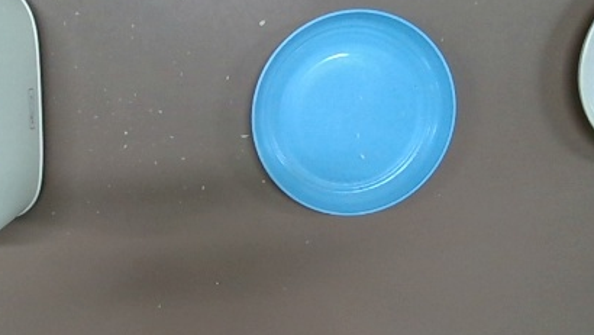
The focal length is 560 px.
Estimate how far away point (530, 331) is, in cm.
63.1
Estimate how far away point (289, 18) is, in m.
0.540
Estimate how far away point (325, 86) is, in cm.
55.2
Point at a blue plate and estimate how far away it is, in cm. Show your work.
Pixel: (354, 99)
Edges: (252, 113), (455, 113)
Apparent size = 455 - 252 = 203 px
Actual size ≈ 19.8 cm
Depth = focal length × actual size / apparent size = 560 × 19.8 / 203 = 54.6 cm
